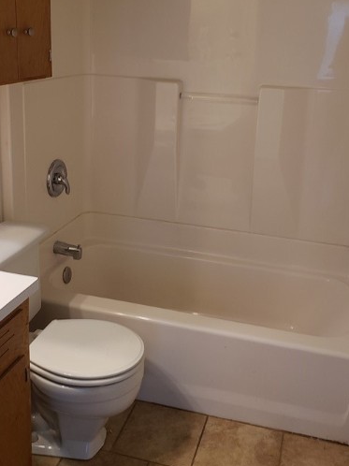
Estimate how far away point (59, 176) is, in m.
2.473
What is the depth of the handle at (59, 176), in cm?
250.7
